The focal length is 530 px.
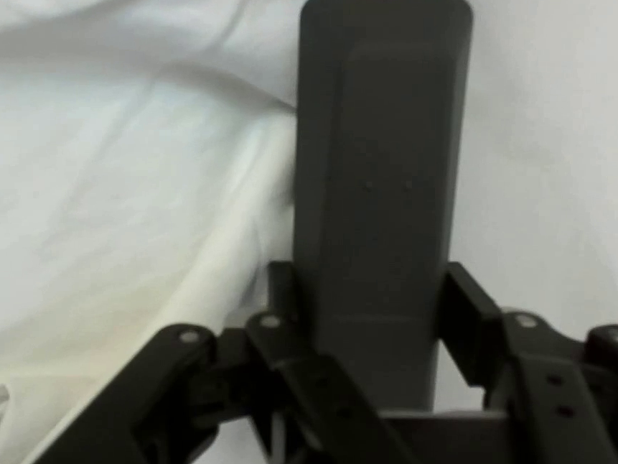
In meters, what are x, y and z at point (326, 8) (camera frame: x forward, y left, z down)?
(0.132, -0.004, -0.055)

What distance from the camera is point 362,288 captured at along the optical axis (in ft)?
0.483

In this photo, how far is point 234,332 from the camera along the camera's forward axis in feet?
0.416

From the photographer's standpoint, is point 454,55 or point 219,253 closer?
point 454,55

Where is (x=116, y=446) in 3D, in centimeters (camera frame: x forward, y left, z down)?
(8.2, 3.1, 3.5)

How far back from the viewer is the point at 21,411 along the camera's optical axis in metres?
0.143

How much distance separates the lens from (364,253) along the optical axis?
0.145 meters

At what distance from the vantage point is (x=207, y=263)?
6.13 inches

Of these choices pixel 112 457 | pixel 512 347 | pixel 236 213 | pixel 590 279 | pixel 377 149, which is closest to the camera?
pixel 112 457

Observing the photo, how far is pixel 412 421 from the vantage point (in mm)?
95

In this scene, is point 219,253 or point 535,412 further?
point 219,253

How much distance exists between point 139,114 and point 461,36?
0.297 feet

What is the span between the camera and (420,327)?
15.2 centimetres

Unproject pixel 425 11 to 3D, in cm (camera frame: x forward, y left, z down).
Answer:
(13.2, -2.8, -5.4)

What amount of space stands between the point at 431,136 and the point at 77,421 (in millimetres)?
104

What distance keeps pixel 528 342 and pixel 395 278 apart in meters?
0.039

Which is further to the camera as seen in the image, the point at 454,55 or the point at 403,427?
the point at 454,55

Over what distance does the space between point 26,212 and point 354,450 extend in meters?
0.120

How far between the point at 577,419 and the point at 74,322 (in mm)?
137

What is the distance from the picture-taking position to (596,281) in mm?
267

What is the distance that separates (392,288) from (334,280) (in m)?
0.016

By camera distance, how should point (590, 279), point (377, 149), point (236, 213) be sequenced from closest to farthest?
1. point (377, 149)
2. point (236, 213)
3. point (590, 279)

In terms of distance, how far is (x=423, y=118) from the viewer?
0.136 metres
